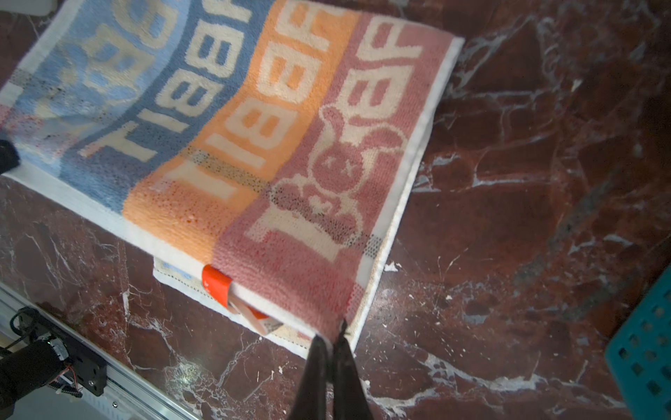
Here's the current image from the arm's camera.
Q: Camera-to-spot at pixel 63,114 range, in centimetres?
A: around 15.4 cm
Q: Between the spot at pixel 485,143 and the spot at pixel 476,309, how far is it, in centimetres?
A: around 12.2 cm
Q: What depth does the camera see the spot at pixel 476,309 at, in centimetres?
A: around 19.2 cm
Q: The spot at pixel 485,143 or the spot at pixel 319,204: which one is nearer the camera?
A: the spot at pixel 319,204
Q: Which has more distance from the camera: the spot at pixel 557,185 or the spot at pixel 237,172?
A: the spot at pixel 557,185
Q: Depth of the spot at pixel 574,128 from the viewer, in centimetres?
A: around 15.1 cm
